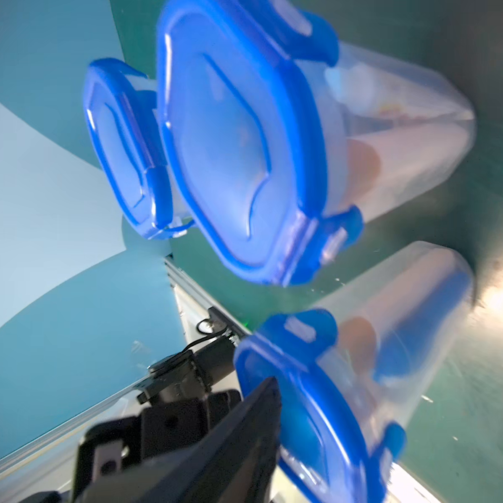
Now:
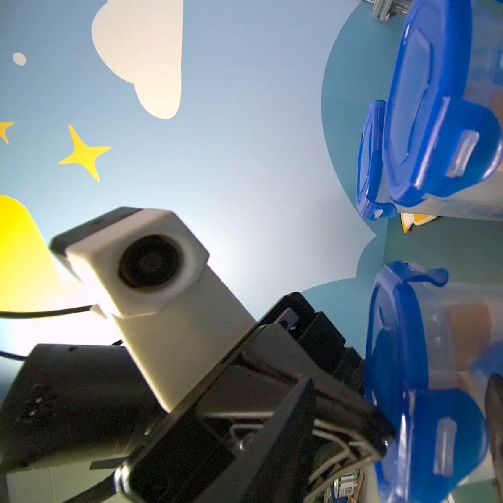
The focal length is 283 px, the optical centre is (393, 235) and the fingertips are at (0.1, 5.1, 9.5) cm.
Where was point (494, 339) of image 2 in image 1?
[380, 343]
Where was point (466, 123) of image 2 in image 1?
[332, 229]
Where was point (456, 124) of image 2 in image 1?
[323, 233]
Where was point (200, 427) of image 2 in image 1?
out of view
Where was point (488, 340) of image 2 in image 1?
[376, 347]
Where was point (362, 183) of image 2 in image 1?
[134, 198]
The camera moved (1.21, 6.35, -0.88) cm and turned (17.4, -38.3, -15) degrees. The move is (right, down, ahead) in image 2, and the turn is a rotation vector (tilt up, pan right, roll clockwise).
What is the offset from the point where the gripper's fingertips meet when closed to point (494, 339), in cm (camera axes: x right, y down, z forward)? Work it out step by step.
Same point in image 1: (380, 343)
Lens distortion: small
With the camera's turn undone = (380, 343) rotated by (-17.4, 38.3, 15) degrees = (556, 519)
Parallax in y = 519 - 339 = 180 px
Pixels from centre = 519 - 235 = 284 px
Depth = (focal length · move down - pixels from centre · move ahead) / parallax = (283 · 6.35 - 284 · (-0.88)) / 180 = (1797.05 - (-249.92)) / 180 = 2046.97 / 180 = 11.4 cm
Right of the camera ≈ 4.1 cm
Down from the camera ≈ 3.9 cm
Offset = (right, down, depth) - fingertips = (4.1, 3.9, 11.4) - (0.1, 5.1, 9.5) = (4.0, -1.2, 1.9) cm
Is that point where the fingertips would close? no
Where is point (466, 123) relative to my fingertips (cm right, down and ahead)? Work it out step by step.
Same point in image 1: (332, 229)
Lens distortion: small
With the camera's turn undone = (332, 229) rotated by (-17.4, 38.3, 15) degrees = (524, 333)
Parallax in y = 333 - 123 = 210 px
Pixels from centre = 333 - 235 = 98 px
Depth = (focal length · move down - pixels from centre · move ahead) / parallax = (283 · 6.35 - 98 · (-0.88)) / 210 = (1797.05 - (-86.24)) / 210 = 1883.29 / 210 = 9.0 cm
Right of the camera ≈ 2.3 cm
Down from the camera ≈ -3.3 cm
Offset = (right, down, depth) - fingertips = (2.3, -3.3, 9.0) - (0.1, 5.1, 9.5) = (2.2, -8.4, -0.5) cm
Is that point where the fingertips would close? no
